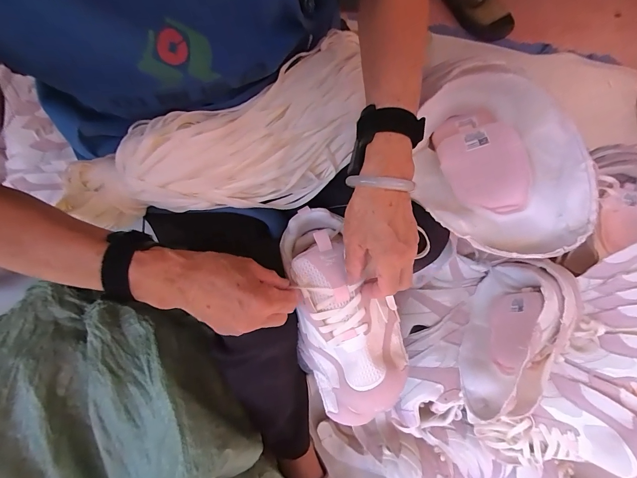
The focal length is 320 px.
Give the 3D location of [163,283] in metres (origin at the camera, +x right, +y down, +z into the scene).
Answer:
(-0.130, 0.037, 0.266)

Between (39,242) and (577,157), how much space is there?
0.472m

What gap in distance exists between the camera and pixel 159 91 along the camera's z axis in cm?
29.7

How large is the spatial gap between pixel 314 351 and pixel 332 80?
33.2cm

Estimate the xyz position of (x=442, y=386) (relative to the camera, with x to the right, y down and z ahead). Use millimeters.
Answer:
(191, 226, 490)

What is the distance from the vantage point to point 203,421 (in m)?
0.424

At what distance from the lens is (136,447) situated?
1.500 ft

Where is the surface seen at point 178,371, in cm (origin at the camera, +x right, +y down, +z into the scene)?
(-20.5, 19.5, 46.9)

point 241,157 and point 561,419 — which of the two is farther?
point 561,419

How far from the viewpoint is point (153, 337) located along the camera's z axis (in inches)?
19.50

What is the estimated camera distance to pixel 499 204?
33.5 cm

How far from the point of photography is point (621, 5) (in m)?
0.943

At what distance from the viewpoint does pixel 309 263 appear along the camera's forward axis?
0.348 metres

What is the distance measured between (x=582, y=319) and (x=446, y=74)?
1.305 ft

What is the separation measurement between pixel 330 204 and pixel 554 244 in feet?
0.768

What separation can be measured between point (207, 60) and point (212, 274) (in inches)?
7.44

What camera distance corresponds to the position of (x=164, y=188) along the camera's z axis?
0.330m

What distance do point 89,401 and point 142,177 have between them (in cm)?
35.6

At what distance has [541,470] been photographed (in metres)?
0.562

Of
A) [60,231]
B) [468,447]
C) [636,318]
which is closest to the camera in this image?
[60,231]

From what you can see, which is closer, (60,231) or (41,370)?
(60,231)

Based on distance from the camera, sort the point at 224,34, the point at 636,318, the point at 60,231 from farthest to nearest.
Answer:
the point at 636,318
the point at 224,34
the point at 60,231

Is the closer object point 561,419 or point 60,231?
point 60,231
